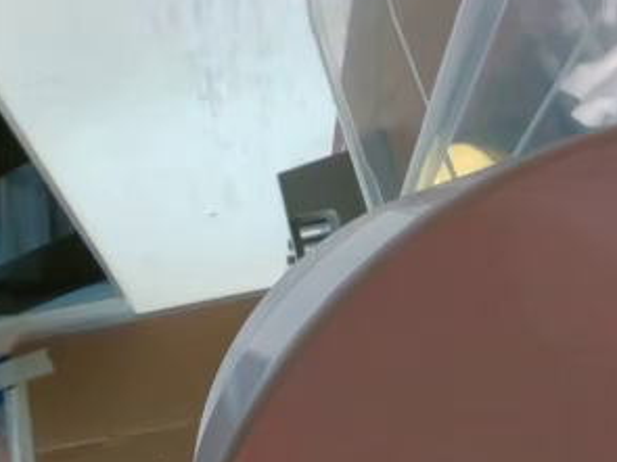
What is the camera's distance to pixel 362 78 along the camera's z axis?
290 mm

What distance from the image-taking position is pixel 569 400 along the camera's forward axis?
13.6cm

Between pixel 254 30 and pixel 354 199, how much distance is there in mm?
190

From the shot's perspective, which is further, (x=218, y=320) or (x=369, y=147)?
(x=218, y=320)

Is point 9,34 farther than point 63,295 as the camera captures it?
No

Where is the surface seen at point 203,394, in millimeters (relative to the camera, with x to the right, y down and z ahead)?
(-192, 298, 1214)

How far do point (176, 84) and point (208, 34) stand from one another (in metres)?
0.076

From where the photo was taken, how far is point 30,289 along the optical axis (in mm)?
1224

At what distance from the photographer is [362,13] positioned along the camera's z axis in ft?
0.988

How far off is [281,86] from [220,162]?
150 millimetres

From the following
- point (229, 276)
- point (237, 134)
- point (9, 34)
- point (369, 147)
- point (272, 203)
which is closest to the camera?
point (369, 147)

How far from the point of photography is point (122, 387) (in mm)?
1207

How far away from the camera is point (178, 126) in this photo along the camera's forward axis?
2.503ft

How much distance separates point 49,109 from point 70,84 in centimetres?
4.5

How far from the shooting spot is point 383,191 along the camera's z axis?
0.269 meters

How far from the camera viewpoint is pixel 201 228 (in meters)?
1.006

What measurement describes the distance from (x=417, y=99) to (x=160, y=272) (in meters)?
0.889

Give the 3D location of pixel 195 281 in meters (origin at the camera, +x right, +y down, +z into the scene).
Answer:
(-0.202, 0.089, 1.189)

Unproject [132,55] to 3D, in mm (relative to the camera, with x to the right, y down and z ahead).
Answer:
(-169, -169, 643)

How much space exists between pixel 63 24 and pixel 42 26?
1.9cm

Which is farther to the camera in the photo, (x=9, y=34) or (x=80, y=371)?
(x=80, y=371)

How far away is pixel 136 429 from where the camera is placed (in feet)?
3.885

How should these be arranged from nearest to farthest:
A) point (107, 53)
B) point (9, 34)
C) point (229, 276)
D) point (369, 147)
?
point (369, 147) → point (9, 34) → point (107, 53) → point (229, 276)
